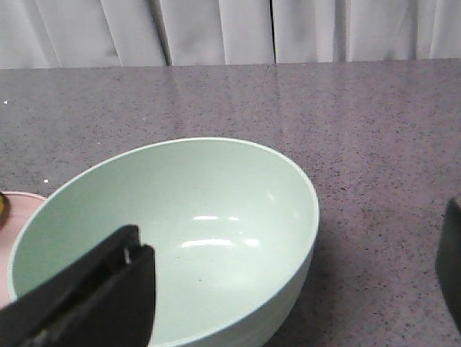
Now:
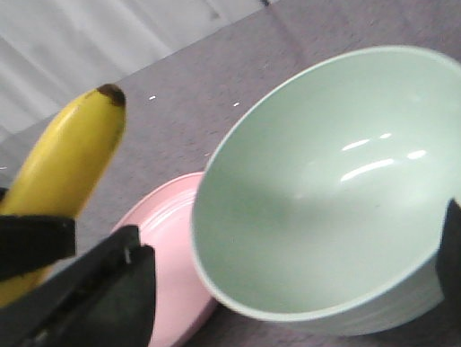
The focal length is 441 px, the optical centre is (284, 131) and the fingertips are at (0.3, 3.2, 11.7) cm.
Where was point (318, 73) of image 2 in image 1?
[192, 145]
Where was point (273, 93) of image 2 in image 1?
[144, 149]
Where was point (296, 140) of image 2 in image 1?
[152, 197]
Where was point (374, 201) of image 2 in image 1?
[198, 275]
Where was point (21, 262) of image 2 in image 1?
out of view
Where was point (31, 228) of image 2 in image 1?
out of view
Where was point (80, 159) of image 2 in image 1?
out of view
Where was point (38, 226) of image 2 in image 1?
out of view
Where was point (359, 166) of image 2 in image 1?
[199, 239]
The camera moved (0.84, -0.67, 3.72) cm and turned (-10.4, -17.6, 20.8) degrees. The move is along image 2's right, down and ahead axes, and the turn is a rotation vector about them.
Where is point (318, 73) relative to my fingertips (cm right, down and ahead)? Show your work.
Same point in image 1: (192, 145)
Lens distortion: small
With the camera's turn undone = (192, 145) rotated by (10.4, 17.6, -20.8) degrees = (323, 73)
Disparity in x = 323 - 318 = 5 px, too small to triangulate
Depth ≈ 34.4 cm
Right of the camera = (x - centre x) · depth / focal length = (318 - 284) · 34.4 / 441 = 2.7 cm
Down from the camera = (y - centre y) · depth / focal length = (73 - 131) · 34.4 / 441 = -4.5 cm
From the fingertips = (right, down, depth) - fingertips = (2.7, -4.5, 34.4) - (0.3, 3.2, 11.7) = (2.4, -7.7, 22.7) cm
If I closed now, would that point be between the fingertips? no
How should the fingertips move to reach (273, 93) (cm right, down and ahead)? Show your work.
Same point in image 1: (144, 149)
Lens distortion: small
With the camera's turn undone = (144, 149) rotated by (10.4, 17.6, -20.8) degrees = (282, 93)
Disparity in x = 282 - 273 = 9 px, too small to triangulate
Depth ≈ 35.0 cm
Right of the camera = (x - centre x) · depth / focal length = (273 - 284) · 35.0 / 441 = -0.9 cm
Down from the camera = (y - centre y) · depth / focal length = (93 - 131) · 35.0 / 441 = -3.0 cm
From the fingertips = (right, down, depth) - fingertips = (-0.9, -3.0, 35.0) - (0.3, 3.2, 11.7) = (-1.2, -6.2, 23.3) cm
If I closed now, would that point be between the fingertips? no
